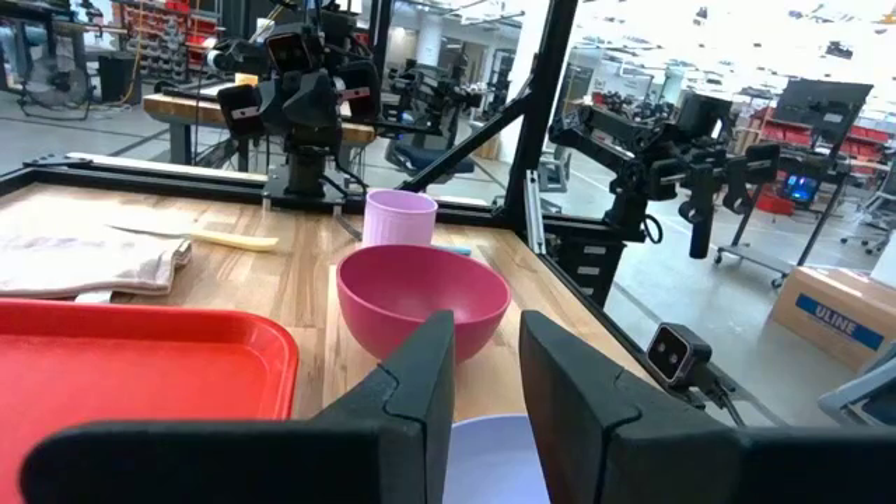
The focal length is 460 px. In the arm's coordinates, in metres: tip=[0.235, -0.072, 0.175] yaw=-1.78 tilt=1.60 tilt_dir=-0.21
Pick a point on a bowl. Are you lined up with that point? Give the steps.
Bowl: pixel (402, 282)
Going straight down, the gripper lands: below the picture
Error right in the picture ≈ -0.039 m
Error up in the picture ≈ 0.326 m
Picture right, in the arm's axes = (cos(yaw), sin(yaw)) = (cos(-1.78), sin(-1.78)) = (-0.208, -0.978)
Picture up, in the arm's axes = (-sin(yaw), cos(yaw)) = (0.978, -0.208)
Move = error right * picture right + error up * picture up = -0.039 * (-0.208, -0.978) + 0.326 * (0.978, -0.208) = (0.327, -0.030) m
Target = tip + move = (0.235, -0.072) + (0.327, -0.030) = (0.562, -0.102) m
Length of the move = sqrt(0.327^2 + (-0.030)^2) = 0.328 m
Lined up (within 0.02 m)? 0.328 >= 0.02, so no
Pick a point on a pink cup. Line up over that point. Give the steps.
Pink cup: pixel (406, 224)
Going straight down, the gripper lands: below the picture
Error right in the picture ≈ -0.048 m
Error up in the picture ≈ 0.416 m
Picture right, in the arm's axes = (cos(yaw), sin(yaw)) = (cos(-1.78), sin(-1.78)) = (-0.208, -0.978)
Picture up, in the arm's axes = (-sin(yaw), cos(yaw)) = (0.978, -0.208)
Move = error right * picture right + error up * picture up = -0.048 * (-0.208, -0.978) + 0.416 * (0.978, -0.208) = (0.417, -0.040) m
Target = tip + move = (0.235, -0.072) + (0.417, -0.040) = (0.652, -0.112) m
Length of the move = sqrt(0.417^2 + (-0.040)^2) = 0.419 m
Lined up to begin with (within 0.02 m)? 0.419 >= 0.02, so no
